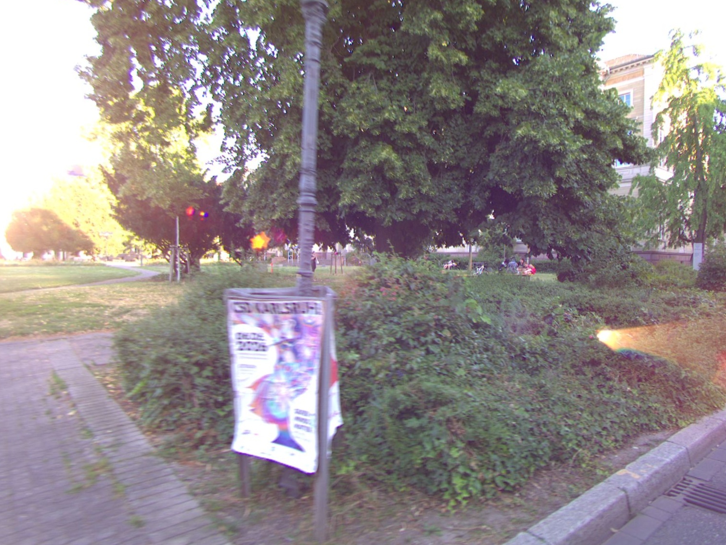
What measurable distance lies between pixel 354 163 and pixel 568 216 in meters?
4.55

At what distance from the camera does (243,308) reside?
272 cm

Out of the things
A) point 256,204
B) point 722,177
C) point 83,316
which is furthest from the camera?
point 722,177

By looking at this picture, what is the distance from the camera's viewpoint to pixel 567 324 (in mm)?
5790

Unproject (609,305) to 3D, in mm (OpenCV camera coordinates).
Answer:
(3719, 482, 6963)

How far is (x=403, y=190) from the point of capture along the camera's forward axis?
9.59 metres

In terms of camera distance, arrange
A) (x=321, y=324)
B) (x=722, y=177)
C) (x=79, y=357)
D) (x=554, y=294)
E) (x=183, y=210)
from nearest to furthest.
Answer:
(x=321, y=324)
(x=79, y=357)
(x=554, y=294)
(x=183, y=210)
(x=722, y=177)

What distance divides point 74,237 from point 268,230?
7809cm

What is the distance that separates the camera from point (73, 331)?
8.21 m

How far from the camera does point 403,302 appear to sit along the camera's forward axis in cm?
489

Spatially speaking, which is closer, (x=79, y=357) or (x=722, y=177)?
(x=79, y=357)

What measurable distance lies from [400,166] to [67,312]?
7.09 meters

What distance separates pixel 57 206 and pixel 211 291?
85.2 metres

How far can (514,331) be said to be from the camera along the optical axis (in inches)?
216

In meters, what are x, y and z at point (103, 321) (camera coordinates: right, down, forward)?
(-4.63, 0.84, 8.90)

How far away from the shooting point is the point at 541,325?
5885 mm

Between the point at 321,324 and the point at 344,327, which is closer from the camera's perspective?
the point at 344,327

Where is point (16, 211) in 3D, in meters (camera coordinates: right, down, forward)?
(-53.10, -8.99, 77.02)

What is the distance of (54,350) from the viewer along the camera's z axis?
6861 mm

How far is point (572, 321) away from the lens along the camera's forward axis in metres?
6.24

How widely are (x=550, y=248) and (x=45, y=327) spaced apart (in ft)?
31.9

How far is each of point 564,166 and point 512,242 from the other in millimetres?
2099

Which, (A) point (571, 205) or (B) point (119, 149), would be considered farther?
(B) point (119, 149)
